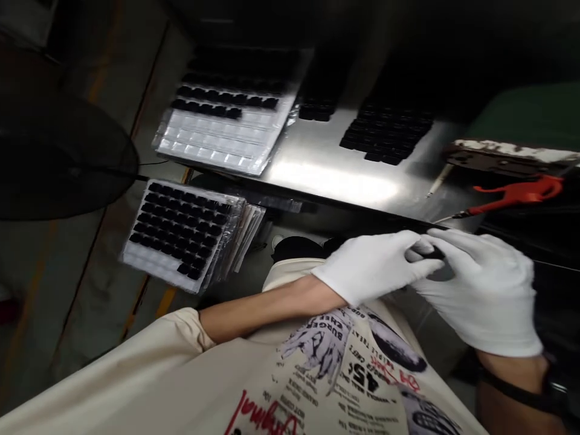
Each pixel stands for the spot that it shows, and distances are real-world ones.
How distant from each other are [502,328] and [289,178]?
0.585 m

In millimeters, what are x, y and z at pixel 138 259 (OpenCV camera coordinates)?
(-719, 261, 847)

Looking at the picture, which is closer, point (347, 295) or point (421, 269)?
point (347, 295)

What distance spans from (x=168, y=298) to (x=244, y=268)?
3.651ft

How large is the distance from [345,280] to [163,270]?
3.032 ft

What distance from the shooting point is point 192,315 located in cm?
25.5

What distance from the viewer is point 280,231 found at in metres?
1.465

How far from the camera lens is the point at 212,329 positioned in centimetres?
24.0

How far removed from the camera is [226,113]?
656mm

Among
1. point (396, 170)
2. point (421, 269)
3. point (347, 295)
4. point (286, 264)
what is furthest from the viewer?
point (396, 170)

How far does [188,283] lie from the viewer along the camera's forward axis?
78.5 cm

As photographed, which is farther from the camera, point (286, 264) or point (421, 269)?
point (286, 264)

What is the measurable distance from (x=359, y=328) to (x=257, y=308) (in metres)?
0.122

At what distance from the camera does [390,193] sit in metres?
0.613

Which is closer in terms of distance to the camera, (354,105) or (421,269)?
(421,269)

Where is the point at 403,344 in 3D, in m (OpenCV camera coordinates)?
(0.137, 0.205, 0.236)

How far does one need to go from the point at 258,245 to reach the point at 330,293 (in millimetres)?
1164

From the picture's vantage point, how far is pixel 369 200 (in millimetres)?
616

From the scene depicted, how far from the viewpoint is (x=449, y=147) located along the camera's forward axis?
45.3 centimetres

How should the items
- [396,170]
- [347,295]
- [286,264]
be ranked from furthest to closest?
[396,170] → [286,264] → [347,295]

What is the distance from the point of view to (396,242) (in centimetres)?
21.4

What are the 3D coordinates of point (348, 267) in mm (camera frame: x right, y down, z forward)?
(63, 72, 209)

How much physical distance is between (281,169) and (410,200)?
16.68 inches
